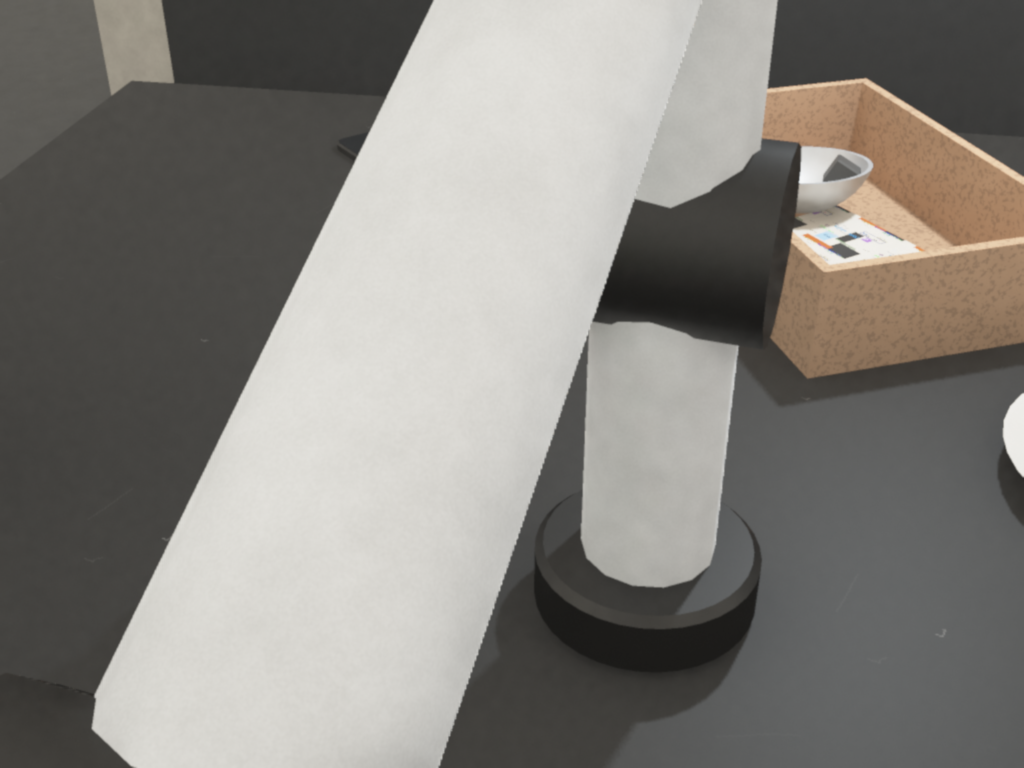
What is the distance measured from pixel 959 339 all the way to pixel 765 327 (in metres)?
0.369

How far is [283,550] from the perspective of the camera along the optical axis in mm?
209

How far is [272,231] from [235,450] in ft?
2.430

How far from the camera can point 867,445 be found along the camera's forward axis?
706mm

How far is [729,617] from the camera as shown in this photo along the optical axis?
550 mm

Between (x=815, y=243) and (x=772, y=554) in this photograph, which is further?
(x=815, y=243)

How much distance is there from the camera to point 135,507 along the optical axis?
659mm

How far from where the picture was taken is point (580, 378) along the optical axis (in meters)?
0.766

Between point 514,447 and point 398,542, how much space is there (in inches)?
1.32

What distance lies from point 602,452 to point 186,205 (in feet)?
1.877

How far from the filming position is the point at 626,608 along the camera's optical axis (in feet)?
1.781

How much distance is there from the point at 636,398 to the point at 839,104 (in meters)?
0.602

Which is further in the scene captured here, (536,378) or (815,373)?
(815,373)

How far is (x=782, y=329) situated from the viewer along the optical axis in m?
0.789

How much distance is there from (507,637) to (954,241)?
0.529 m

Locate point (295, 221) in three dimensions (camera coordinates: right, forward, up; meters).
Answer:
(-0.170, 0.958, 0.128)

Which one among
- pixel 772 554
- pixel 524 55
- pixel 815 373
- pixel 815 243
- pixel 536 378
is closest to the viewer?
pixel 536 378

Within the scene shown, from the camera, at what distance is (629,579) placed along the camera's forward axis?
0.554 metres

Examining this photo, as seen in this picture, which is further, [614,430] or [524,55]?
[614,430]

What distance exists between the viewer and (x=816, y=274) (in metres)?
0.734

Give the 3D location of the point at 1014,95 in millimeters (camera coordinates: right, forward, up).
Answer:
(494, 1200, 284)

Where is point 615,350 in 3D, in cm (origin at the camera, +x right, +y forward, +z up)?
(4.2, 49.6, 1.4)

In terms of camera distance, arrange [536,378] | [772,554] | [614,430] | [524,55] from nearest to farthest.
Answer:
[536,378] < [524,55] < [614,430] < [772,554]
